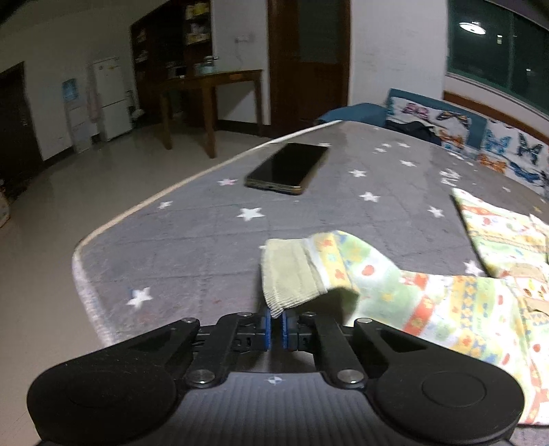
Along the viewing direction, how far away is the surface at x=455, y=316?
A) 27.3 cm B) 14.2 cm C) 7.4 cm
B
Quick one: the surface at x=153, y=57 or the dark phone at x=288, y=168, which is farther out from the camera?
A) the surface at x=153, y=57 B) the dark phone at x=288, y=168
A
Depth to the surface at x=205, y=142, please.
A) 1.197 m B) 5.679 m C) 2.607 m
C
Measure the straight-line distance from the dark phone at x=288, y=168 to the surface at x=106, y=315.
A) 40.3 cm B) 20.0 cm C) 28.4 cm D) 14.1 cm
C
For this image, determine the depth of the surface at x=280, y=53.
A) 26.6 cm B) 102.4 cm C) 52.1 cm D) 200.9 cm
D
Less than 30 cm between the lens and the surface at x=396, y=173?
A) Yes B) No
B
